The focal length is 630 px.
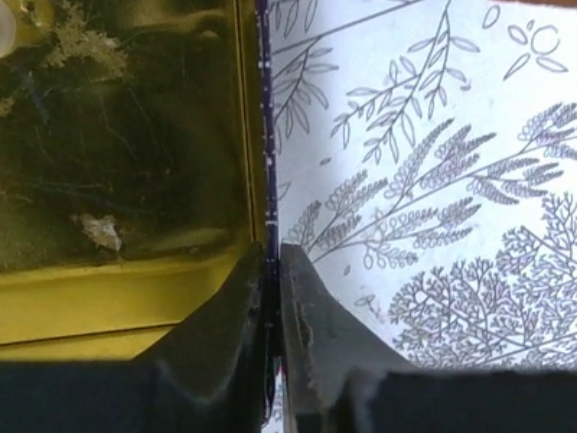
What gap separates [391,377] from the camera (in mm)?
34

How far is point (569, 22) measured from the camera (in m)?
0.170

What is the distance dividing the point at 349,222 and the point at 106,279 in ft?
0.233

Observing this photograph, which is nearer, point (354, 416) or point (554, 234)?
point (354, 416)

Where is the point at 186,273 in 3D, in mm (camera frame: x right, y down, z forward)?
(-29, 16, 177)

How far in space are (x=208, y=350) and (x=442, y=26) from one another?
0.118 metres

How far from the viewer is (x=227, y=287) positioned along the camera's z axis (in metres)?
0.111

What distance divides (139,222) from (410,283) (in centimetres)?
8.3

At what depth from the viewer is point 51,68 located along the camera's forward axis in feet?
0.502

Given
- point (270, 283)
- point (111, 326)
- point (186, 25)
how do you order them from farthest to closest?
1. point (111, 326)
2. point (186, 25)
3. point (270, 283)

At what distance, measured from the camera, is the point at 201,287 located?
179 mm

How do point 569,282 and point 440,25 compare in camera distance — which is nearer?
point 440,25

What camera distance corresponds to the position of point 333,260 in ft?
0.609

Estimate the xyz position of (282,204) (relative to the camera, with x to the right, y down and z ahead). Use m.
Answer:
(-0.002, -0.004, 0.177)

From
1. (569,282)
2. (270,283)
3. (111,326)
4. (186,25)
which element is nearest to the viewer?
(270,283)

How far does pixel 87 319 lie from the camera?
177 millimetres

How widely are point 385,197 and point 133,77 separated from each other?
0.078 m

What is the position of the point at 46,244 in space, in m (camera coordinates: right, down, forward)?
(-0.066, 0.008, 0.169)

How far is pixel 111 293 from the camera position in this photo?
17.6 cm

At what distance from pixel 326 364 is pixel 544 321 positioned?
0.151m

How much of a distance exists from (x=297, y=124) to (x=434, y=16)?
0.046 m

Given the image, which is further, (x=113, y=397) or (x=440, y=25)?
(x=440, y=25)

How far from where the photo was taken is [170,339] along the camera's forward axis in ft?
0.291
